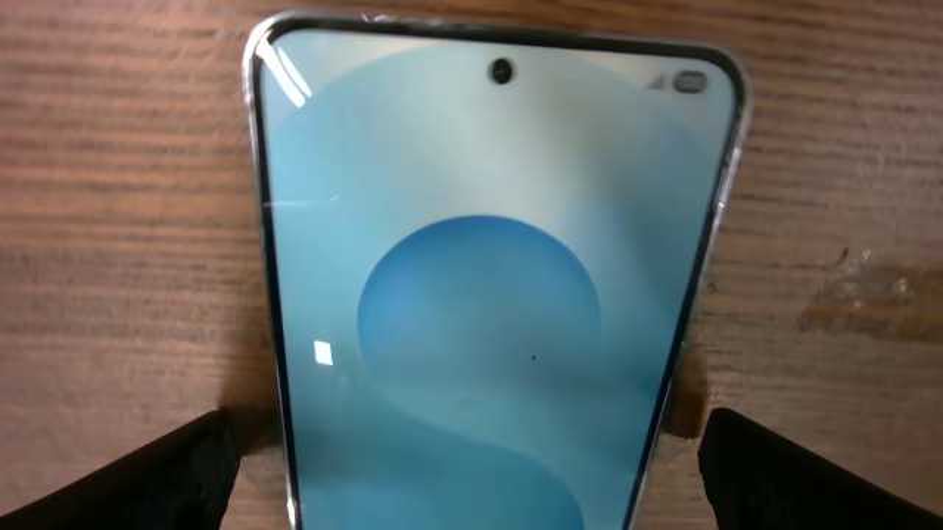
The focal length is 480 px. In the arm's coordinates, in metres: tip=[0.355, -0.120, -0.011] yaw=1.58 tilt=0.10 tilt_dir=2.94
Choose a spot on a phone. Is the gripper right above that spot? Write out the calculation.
Phone: pixel (495, 164)
Going straight down, the gripper lands at: (467, 429)
Gap right in the image ≈ 0.004 m
Gap up in the image ≈ 0.054 m
Image right, in the arm's axes = (cos(yaw), sin(yaw)) = (cos(1.58), sin(1.58)) = (-0.009, 1.000)
Image up, in the arm's axes = (-sin(yaw), cos(yaw)) = (-1.000, -0.009)
Move = gap right * image right + gap up * image up = 0.004 * (-0.009, 1.000) + 0.054 * (-1.000, -0.009) = (-0.054, 0.004) m
Goal = tip + move = (0.355, -0.120) + (-0.054, 0.004) = (0.301, -0.116) m
Length of the move = sqrt((-0.054)^2 + 0.004^2) = 0.054 m
Lined up (within 0.02 m)? 0.054 >= 0.02, so no
